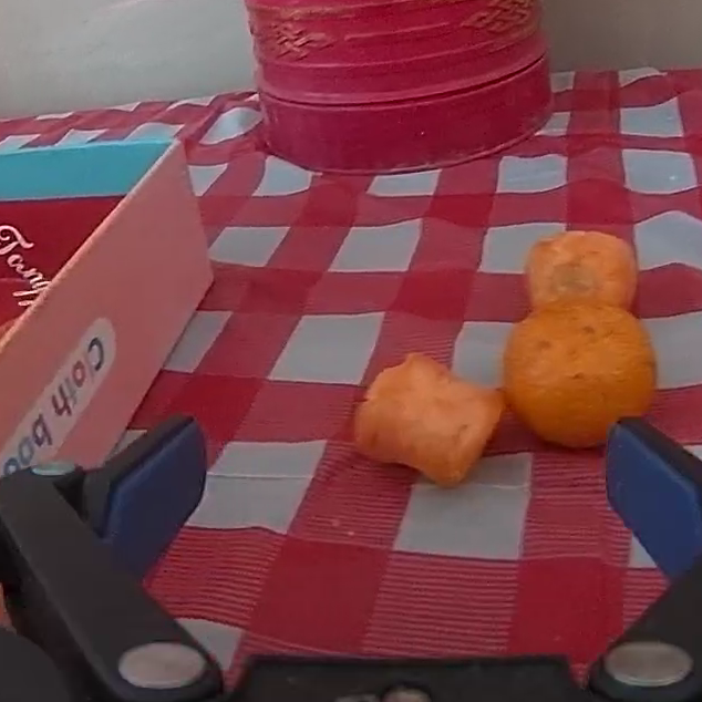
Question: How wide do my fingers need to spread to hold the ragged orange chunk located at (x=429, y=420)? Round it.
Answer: 3 cm

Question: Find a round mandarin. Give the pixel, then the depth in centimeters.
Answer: (x=578, y=374), 19 cm

